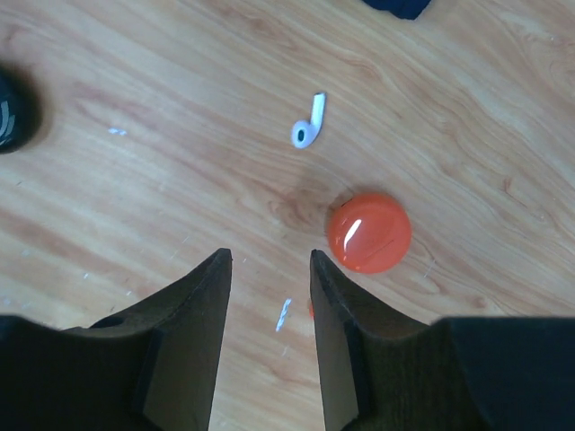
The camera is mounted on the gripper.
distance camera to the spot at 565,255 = 23 cm
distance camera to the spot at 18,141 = 19 cm
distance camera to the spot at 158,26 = 19 cm
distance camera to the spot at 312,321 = 24 cm
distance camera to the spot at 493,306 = 24 cm
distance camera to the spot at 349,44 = 19 cm
